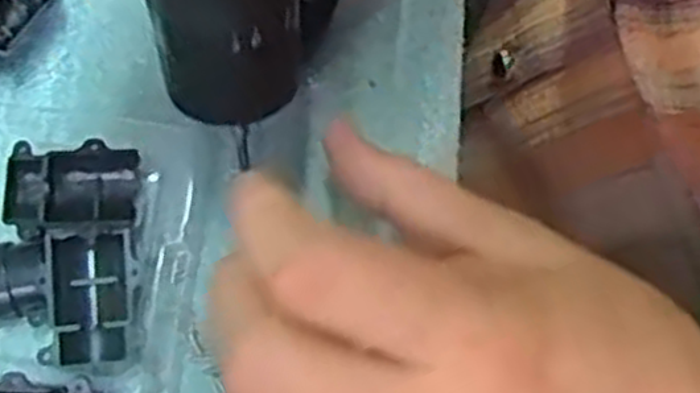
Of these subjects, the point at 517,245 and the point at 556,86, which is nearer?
the point at 517,245

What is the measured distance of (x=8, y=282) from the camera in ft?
0.888

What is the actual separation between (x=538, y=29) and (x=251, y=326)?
0.550ft

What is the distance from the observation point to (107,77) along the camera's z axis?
0.992 ft

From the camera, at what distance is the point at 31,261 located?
0.895 ft

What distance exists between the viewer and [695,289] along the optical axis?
0.287 m

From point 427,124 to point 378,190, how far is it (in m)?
0.054

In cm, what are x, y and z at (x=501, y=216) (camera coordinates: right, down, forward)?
(3.9, 0.5, 24.5)

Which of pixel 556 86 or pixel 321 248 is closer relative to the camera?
pixel 321 248

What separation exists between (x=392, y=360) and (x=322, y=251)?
28 mm

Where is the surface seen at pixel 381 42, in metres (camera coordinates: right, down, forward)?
(0.010, -0.050, 0.308)

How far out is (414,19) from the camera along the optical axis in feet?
1.015

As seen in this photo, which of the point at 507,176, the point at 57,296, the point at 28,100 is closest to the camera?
the point at 57,296

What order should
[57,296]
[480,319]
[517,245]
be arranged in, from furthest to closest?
[57,296]
[517,245]
[480,319]

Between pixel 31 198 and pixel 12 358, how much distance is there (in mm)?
46

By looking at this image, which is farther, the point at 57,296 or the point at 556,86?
the point at 556,86

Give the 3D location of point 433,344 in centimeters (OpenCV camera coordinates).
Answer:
(1.7, 3.1, 19.8)

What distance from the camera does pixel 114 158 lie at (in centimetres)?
27.5

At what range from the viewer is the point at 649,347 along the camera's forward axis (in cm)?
22.1

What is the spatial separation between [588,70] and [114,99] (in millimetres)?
153

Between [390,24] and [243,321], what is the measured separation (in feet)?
0.443

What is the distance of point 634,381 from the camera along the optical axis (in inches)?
8.36

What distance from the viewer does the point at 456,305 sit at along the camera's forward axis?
0.200 m
